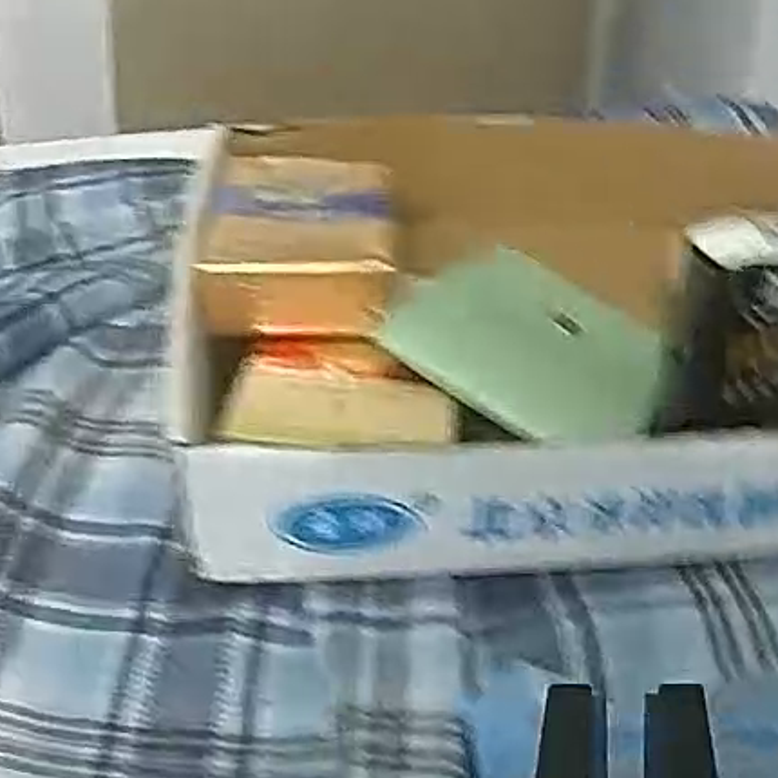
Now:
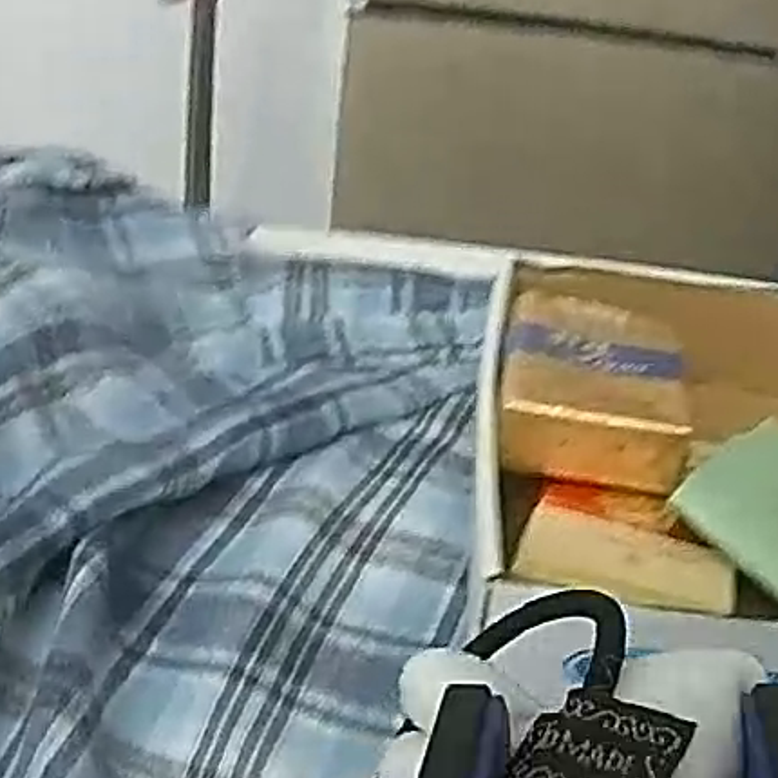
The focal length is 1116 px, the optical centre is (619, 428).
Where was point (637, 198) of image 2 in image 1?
[420, 62]
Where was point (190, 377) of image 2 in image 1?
out of view
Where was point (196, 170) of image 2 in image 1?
out of view
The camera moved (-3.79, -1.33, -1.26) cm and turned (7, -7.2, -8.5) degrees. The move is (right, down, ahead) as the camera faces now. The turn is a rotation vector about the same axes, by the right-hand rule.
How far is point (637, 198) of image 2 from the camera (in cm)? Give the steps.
Same point in image 1: (420, 62)
Lens distortion: too large to triangulate
Estimated depth ~ 120.4 cm
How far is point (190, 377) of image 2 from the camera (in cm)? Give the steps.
Same point in image 1: out of view, so can't triangulate
Estimated depth ~ 34.8 cm
